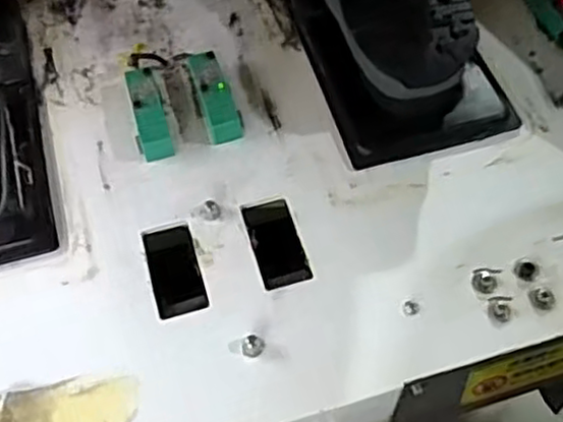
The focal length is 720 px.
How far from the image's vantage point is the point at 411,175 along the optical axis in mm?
591

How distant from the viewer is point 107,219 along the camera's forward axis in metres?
0.579

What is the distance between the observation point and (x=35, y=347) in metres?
0.522

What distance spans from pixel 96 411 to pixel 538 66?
18.69 inches

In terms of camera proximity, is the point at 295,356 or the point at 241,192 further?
the point at 241,192

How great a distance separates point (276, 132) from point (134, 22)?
20.0 cm

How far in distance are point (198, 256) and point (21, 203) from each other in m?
0.150

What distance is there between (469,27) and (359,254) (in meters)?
0.193

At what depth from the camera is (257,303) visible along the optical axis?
20.97 inches

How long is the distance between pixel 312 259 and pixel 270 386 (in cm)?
10.5

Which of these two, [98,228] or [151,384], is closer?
[151,384]

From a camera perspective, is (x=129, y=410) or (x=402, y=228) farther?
(x=402, y=228)

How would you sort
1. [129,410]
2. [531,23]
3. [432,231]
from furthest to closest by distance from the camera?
[531,23] → [432,231] → [129,410]

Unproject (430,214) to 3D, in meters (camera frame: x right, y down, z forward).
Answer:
(0.118, 0.002, 0.572)

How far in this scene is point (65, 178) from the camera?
602 millimetres

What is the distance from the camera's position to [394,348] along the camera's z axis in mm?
513

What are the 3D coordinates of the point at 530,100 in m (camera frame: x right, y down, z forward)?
(0.218, -0.097, 0.633)

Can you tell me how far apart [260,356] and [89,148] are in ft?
0.790

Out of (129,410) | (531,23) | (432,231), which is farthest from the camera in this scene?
(531,23)

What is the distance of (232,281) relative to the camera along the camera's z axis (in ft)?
1.790

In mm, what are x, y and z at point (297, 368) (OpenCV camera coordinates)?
(11, 111, 508)

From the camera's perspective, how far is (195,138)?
0.621 meters

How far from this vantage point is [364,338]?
0.517 meters
